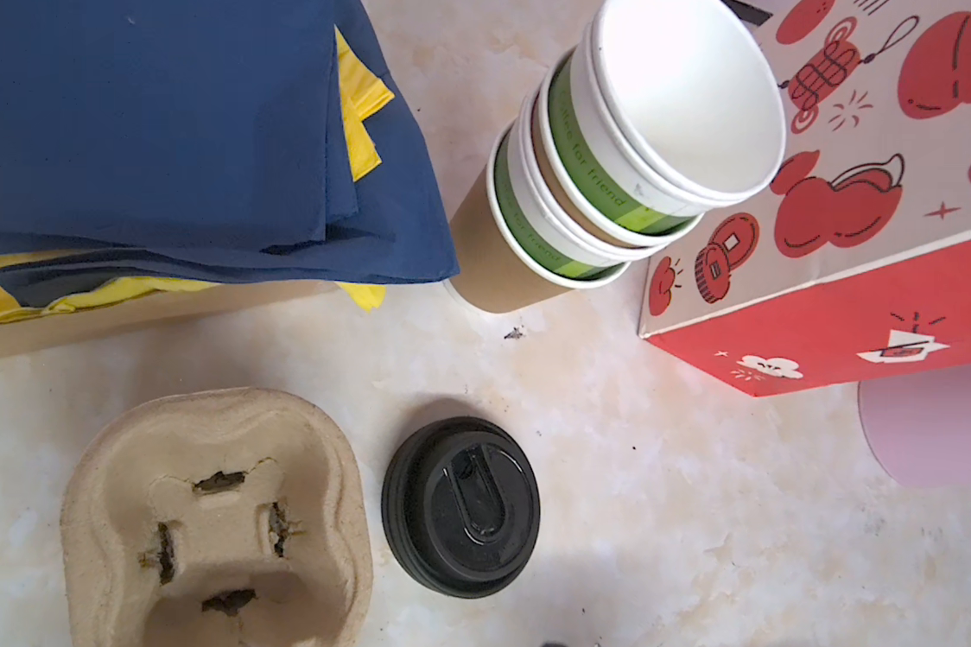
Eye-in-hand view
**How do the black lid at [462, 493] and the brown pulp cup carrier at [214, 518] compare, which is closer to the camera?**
The brown pulp cup carrier

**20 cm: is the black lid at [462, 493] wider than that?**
No

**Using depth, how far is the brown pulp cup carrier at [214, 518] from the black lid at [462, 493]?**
About 12 cm

